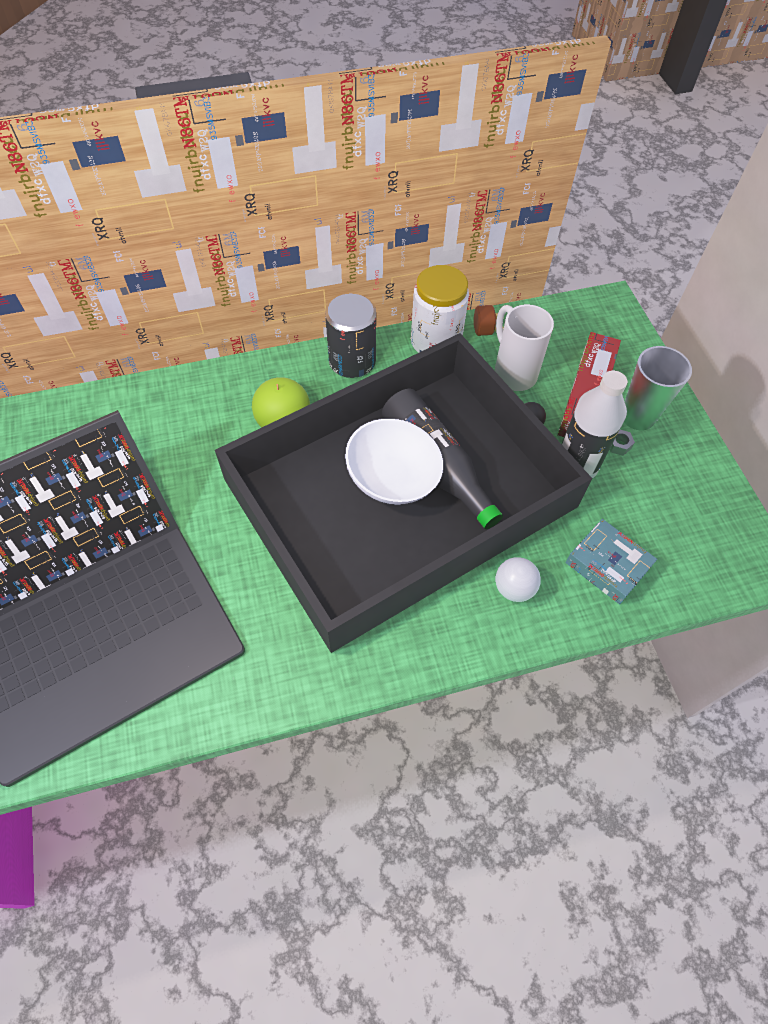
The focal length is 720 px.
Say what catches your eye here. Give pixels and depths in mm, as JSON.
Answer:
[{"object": "charger", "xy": [485, 320], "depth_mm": 1125}, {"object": "nut", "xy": [626, 440], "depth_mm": 1052}]

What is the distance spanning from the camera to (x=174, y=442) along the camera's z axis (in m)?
1.048

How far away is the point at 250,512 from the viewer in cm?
93.1

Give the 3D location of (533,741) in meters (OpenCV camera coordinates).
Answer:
(0.339, 0.520, 1.625)

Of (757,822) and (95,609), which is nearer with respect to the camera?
(95,609)

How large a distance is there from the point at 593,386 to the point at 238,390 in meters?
0.534

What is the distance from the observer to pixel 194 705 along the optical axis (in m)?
0.859

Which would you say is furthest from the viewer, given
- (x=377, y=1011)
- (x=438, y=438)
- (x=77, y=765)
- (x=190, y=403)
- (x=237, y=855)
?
(x=237, y=855)

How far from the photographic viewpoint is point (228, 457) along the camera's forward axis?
94.6 centimetres

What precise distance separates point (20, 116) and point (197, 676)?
0.826 m

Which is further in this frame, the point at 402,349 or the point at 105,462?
the point at 402,349

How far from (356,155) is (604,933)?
1539mm

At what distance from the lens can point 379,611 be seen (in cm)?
87.4

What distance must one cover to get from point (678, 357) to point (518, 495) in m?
0.294

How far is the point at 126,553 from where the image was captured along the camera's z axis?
0.944m

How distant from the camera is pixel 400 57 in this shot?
300.1 centimetres

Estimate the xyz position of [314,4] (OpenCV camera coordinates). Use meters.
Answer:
(-0.310, -2.267, 3.202)

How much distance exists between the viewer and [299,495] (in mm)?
1003
